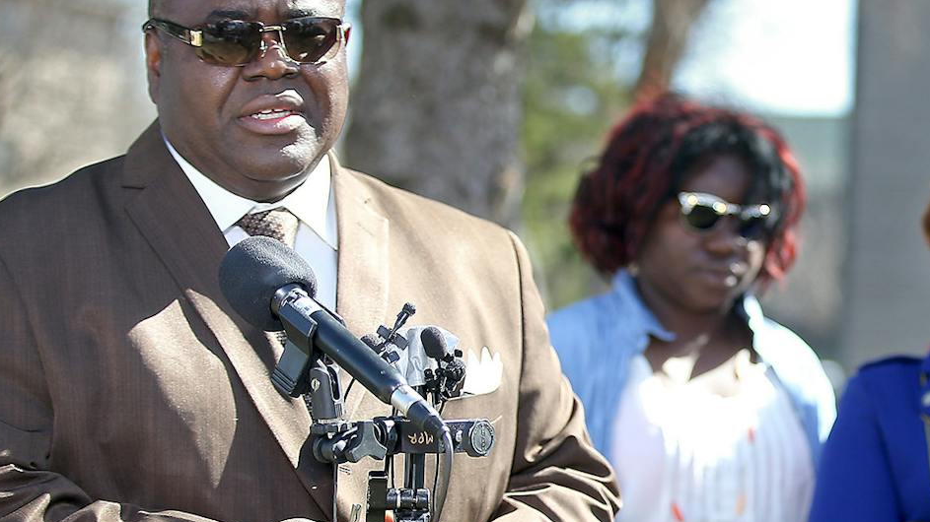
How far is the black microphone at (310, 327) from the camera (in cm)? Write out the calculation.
Opposite edges: (261, 236), (436, 435)
Physical span across the line of sight ≈ 40.7 cm
Span in the image = sqrt((436 - 261)^2 + (435 - 236)^2) = 265 px
Focal length ≈ 1500 px
Depth = focal length * physical span / span in the image = 1500 * 40.7 / 265 = 230.4 cm
